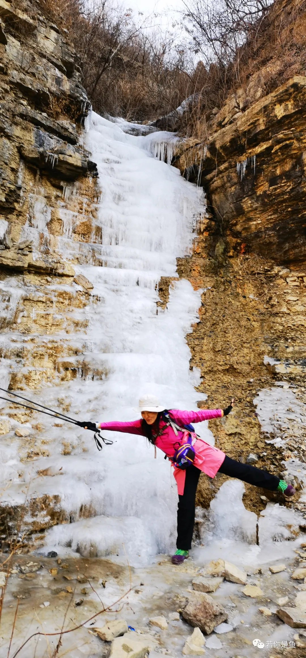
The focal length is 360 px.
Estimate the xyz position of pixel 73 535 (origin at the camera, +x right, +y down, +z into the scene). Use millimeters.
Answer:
(-678, 1765, 3070)

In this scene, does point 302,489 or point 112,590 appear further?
point 302,489

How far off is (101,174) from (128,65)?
723 cm

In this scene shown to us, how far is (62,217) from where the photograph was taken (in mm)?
6219

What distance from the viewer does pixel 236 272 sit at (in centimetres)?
660

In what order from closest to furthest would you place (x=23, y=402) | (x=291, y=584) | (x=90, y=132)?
(x=291, y=584) → (x=23, y=402) → (x=90, y=132)

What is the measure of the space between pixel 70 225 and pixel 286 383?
4.36 m

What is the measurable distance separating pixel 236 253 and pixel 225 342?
1824 millimetres

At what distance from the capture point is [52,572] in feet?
8.39

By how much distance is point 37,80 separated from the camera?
6.30 meters

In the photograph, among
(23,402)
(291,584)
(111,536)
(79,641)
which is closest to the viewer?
(79,641)

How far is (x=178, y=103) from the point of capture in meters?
9.24

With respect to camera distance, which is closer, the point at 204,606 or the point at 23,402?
the point at 204,606

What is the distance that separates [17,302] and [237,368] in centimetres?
346

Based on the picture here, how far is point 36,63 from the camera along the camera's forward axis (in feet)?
20.8

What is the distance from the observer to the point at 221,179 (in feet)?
21.9

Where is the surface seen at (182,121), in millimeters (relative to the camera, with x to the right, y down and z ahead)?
(669, -4722, 8180)

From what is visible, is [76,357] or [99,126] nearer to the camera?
[76,357]

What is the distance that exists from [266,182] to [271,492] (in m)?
4.67

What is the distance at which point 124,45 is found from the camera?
37.6 feet

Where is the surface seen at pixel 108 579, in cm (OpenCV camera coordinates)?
(-31, 175, 250)

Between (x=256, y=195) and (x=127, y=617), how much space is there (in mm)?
5950

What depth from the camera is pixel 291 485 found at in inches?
139
